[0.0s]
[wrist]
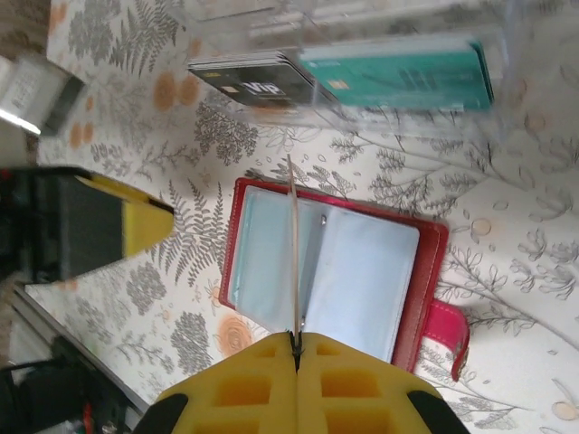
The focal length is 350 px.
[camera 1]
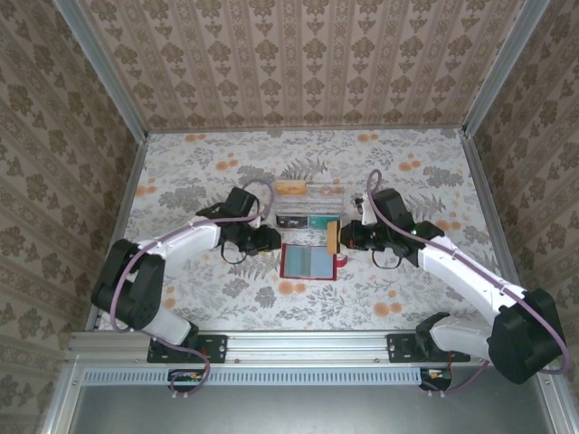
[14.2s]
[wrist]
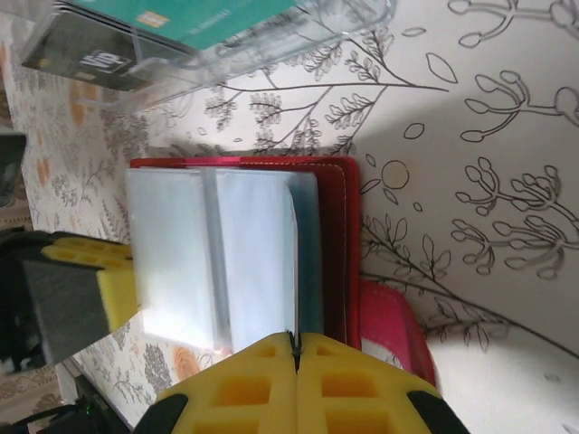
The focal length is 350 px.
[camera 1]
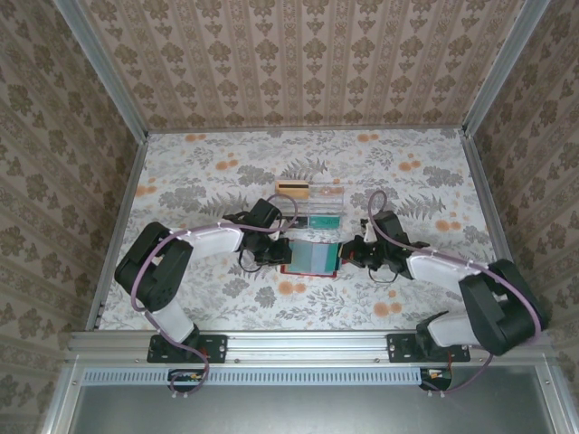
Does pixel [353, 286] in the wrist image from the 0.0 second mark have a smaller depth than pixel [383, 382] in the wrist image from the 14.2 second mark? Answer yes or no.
no
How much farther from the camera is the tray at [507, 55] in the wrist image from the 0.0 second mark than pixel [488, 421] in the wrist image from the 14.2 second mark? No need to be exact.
8 centimetres
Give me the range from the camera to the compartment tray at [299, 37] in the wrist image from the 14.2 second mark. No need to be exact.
12 centimetres
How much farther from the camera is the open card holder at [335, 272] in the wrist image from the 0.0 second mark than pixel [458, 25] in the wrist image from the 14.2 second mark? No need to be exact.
13 centimetres
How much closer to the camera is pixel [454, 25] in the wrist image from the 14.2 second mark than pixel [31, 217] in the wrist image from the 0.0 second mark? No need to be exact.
10 centimetres
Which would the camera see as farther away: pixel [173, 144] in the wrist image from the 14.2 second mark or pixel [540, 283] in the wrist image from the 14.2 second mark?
pixel [173, 144] in the wrist image from the 14.2 second mark
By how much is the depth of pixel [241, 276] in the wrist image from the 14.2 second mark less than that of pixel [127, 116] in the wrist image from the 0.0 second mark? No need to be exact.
25 centimetres
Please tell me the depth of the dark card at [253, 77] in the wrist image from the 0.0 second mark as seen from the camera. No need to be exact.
22 centimetres
